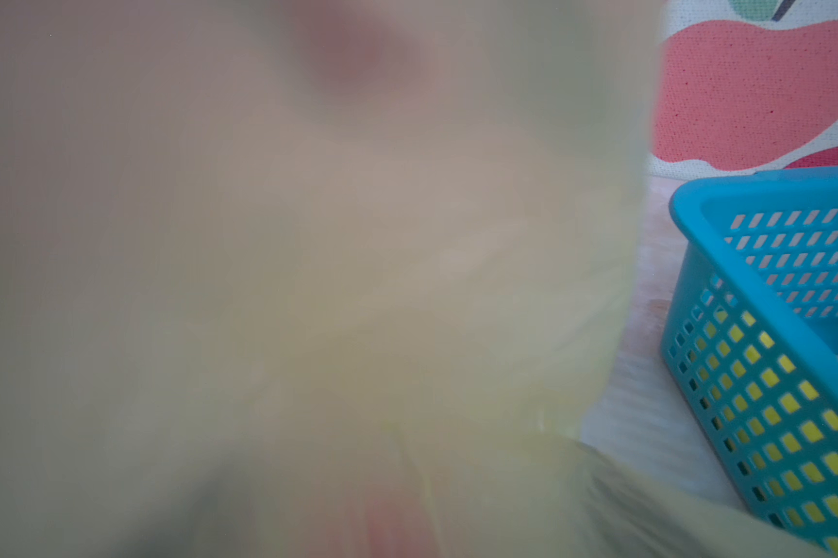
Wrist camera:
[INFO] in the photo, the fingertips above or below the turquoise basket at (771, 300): Below.
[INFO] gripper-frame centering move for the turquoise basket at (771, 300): 15 cm right and 2 cm up.
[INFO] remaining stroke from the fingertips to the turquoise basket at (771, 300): 5 cm.
